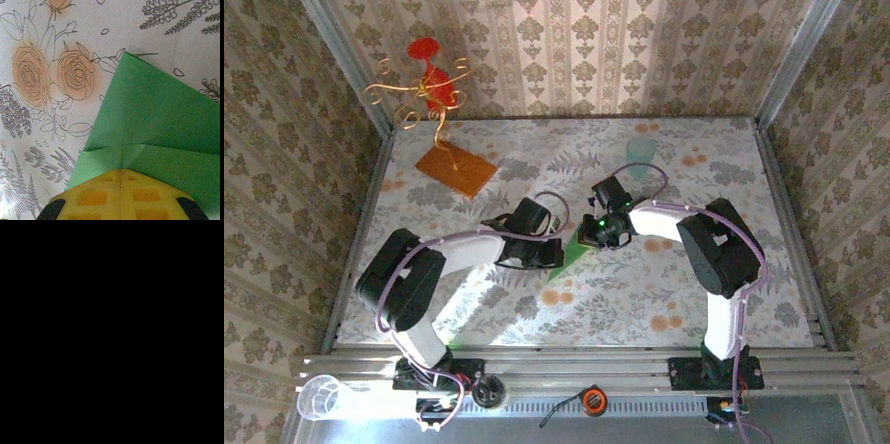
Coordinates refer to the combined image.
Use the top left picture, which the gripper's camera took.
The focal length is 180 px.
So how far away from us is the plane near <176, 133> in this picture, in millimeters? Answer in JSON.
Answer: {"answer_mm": 69}
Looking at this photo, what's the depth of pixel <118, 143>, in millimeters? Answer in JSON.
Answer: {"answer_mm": 87}
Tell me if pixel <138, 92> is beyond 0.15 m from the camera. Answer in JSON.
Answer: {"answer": false}
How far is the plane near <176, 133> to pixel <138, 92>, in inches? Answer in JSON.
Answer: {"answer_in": 0.9}
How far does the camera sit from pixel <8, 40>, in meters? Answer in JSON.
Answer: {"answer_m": 0.121}
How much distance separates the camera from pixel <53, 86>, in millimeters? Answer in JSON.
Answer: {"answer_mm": 107}
